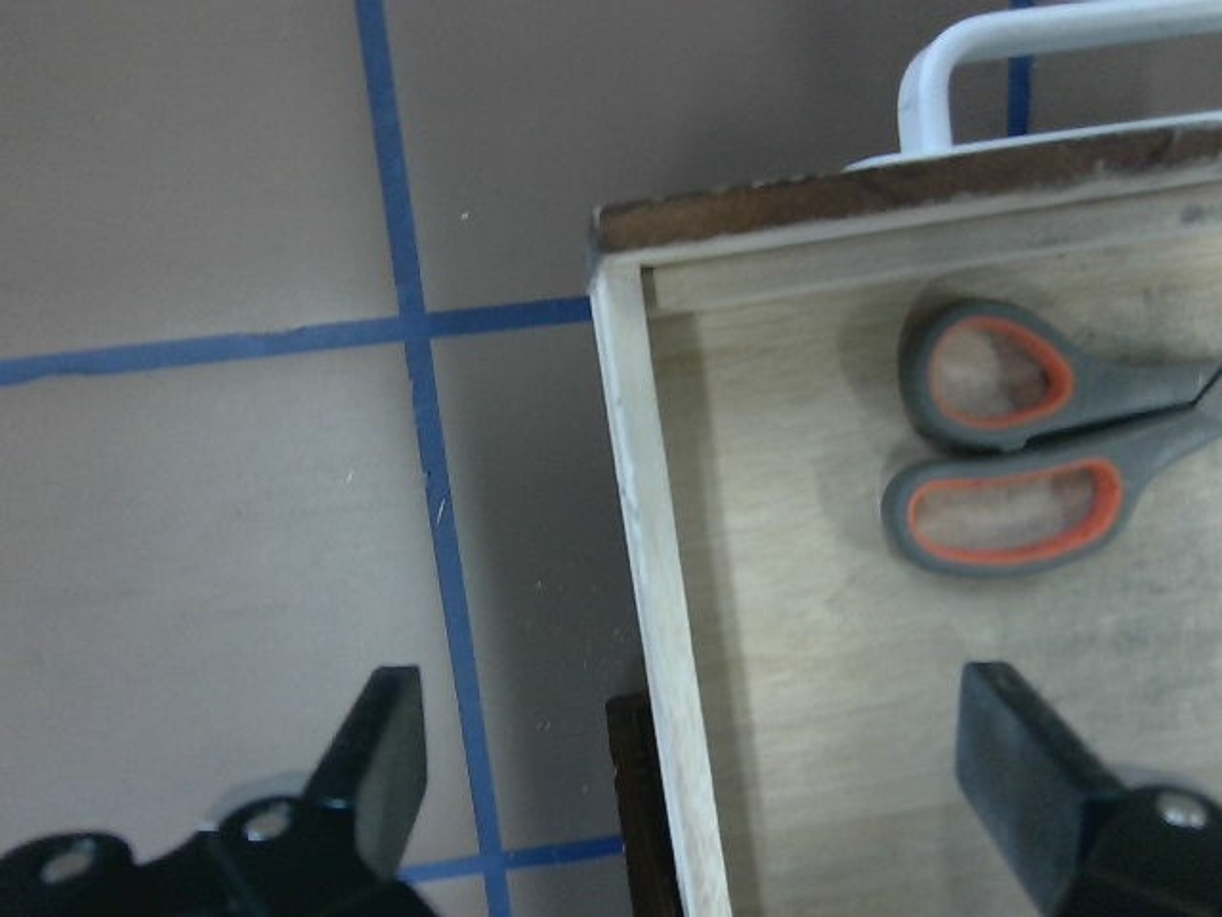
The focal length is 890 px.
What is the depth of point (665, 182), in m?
0.340
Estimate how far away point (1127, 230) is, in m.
0.213
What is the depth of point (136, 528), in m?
0.351
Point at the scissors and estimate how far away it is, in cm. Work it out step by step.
Pixel: (1079, 430)
Edge pixels: (1040, 570), (1066, 340)
Apparent size = √((1066 − 1040)² + (570 − 340)²) = 231 px
Physical size ≈ 6.6 cm
Distance = focal length × physical size / apparent size = 890 × 6.6 / 231 = 25.4 cm
